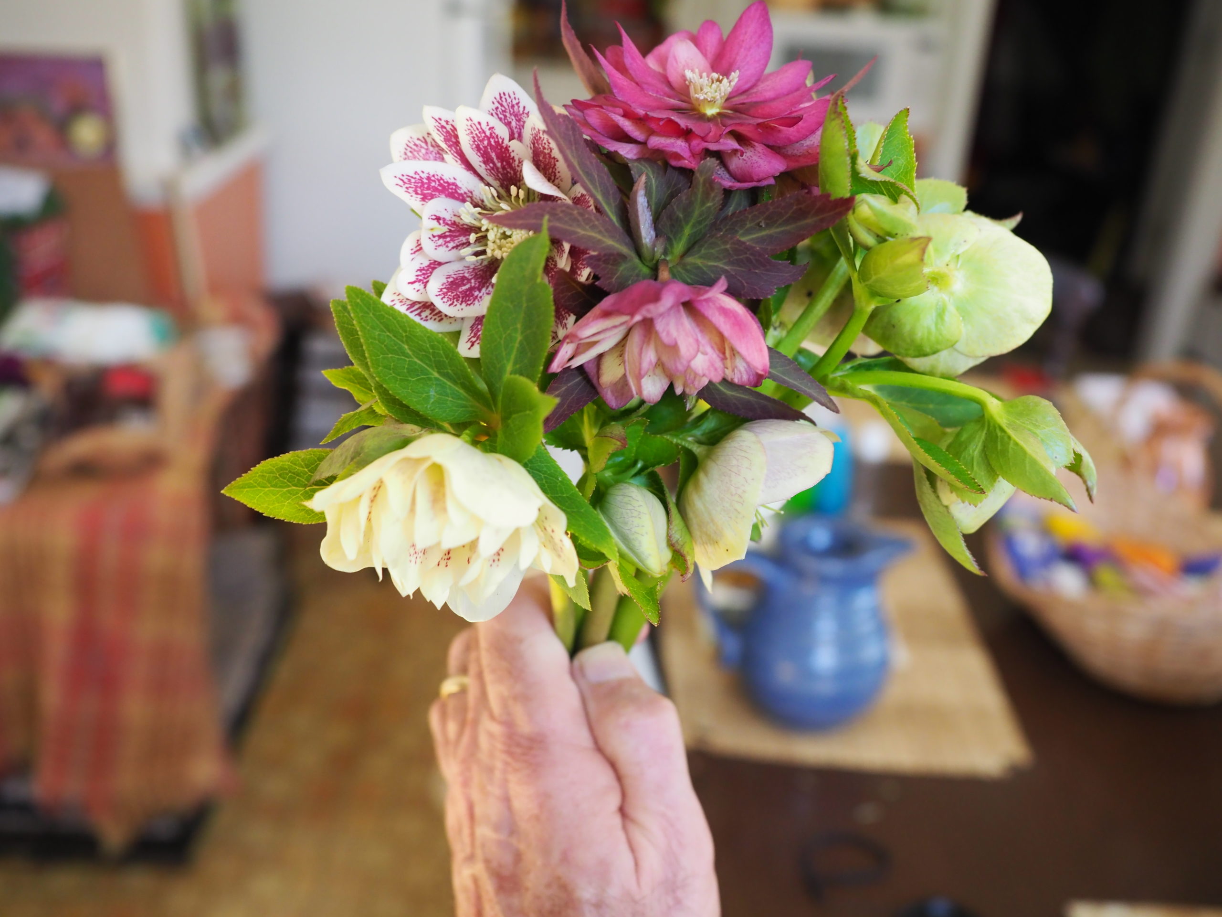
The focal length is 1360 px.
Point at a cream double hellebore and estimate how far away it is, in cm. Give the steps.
Position in the image: (446, 526)
Endpoints: (307, 504), (576, 553)
Size in pixels = sqrt((576 - 307)^2 + (553 - 504)^2) = 273 px
Physical size ≈ 6.9 cm
Depth = focal length * physical size / size in pixels = 1360 * 6.9 / 273 = 34.4 cm
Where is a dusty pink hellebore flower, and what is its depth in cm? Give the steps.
Position in the image: (665, 341)
Endpoints: (557, 351), (763, 334)
Size in pixels = sqrt((763 - 557)^2 + (351 - 334)^2) = 207 px
Physical size ≈ 5.2 cm
Depth = focal length * physical size / size in pixels = 1360 * 5.2 / 207 = 34.2 cm
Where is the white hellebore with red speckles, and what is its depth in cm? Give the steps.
Position in the image: (465, 203)
Endpoints: (443, 330), (504, 76)
Size in pixels = sqrt((504 - 443)^2 + (330 - 76)^2) = 261 px
Physical size ≈ 7.2 cm
Depth = focal length * physical size / size in pixels = 1360 * 7.2 / 261 = 37.5 cm
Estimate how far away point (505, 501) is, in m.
0.332
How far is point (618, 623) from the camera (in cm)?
48.1
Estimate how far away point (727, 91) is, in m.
0.379
